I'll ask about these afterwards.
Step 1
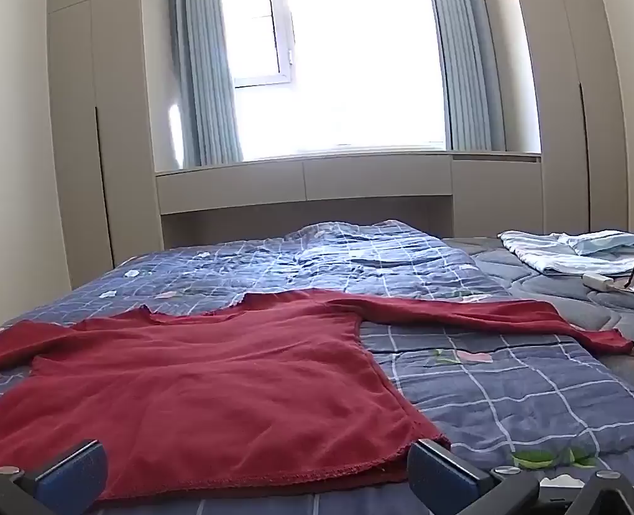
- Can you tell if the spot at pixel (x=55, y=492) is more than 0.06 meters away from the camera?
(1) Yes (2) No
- (1)
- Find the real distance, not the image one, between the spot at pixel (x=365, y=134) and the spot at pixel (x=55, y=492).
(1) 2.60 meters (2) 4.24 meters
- (1)
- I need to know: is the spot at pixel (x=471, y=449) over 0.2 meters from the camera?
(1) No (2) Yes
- (2)
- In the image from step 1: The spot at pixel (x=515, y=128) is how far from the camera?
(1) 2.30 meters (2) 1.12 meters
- (1)
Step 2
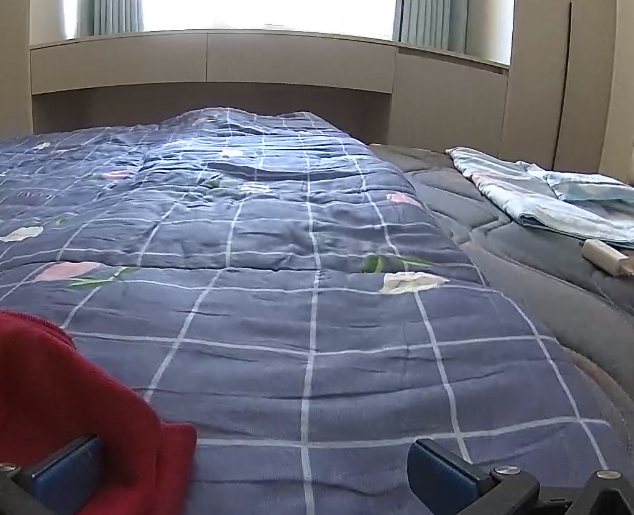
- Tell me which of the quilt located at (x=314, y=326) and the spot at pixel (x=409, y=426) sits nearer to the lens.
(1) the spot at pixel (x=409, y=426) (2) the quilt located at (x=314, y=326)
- (1)
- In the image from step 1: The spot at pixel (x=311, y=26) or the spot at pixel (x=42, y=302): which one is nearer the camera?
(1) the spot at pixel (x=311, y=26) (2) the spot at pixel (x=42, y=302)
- (2)
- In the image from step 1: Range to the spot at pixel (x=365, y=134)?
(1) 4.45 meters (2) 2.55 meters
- (2)
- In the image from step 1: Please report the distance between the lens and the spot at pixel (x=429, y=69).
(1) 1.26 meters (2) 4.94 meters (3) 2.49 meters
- (3)
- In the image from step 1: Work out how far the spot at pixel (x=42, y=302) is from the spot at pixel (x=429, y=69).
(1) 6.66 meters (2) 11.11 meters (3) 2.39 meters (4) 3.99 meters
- (3)
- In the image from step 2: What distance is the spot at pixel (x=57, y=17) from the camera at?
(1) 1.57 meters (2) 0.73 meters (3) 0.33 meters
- (1)
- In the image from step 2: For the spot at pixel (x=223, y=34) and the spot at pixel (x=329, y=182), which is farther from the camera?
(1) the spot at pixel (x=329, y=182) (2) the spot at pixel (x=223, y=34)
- (2)
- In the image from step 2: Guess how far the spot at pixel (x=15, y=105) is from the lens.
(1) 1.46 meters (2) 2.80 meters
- (1)
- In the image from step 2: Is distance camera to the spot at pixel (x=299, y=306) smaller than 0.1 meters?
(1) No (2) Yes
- (1)
